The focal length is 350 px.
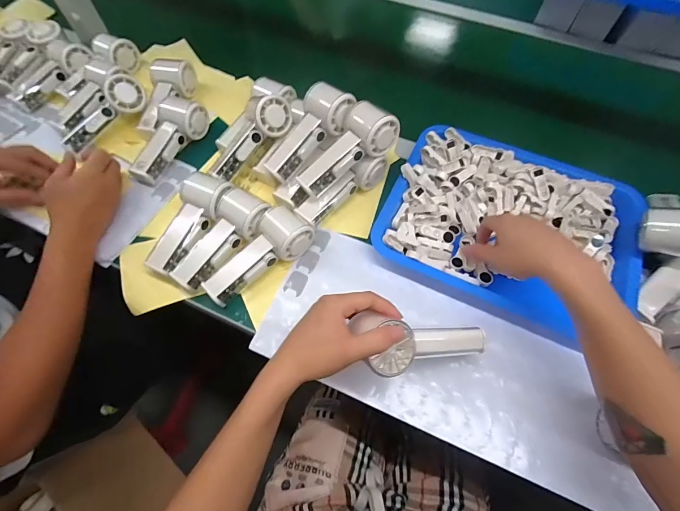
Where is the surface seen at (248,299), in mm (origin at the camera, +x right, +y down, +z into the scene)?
(-120, 57, 453)

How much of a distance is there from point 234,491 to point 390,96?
2.728 feet

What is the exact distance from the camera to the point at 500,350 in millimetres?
427

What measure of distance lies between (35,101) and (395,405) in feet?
2.548

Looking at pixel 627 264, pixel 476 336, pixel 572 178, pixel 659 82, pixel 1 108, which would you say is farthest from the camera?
pixel 659 82

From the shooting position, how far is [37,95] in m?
0.612

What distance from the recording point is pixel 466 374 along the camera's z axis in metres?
0.413

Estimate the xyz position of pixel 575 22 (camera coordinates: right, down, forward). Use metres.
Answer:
(0.491, -0.485, 0.724)

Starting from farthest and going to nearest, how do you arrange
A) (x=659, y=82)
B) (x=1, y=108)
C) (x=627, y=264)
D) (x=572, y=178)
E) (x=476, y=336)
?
(x=659, y=82) → (x=1, y=108) → (x=572, y=178) → (x=627, y=264) → (x=476, y=336)

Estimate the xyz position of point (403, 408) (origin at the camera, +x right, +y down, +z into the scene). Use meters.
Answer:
(0.073, 0.176, 0.399)

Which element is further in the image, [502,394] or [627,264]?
[627,264]

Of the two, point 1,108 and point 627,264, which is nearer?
point 627,264

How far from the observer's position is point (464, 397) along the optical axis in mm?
402

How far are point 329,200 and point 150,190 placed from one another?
0.921ft

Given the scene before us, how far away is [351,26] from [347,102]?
1.436 meters

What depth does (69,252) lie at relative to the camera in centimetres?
43.6

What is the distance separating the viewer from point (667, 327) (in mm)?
424

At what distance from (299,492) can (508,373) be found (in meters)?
0.346

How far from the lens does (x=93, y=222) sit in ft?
1.526

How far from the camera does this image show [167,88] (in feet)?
1.938

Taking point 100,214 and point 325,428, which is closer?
point 100,214

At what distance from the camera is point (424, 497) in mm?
506

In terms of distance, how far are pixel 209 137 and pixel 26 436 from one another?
0.468 metres
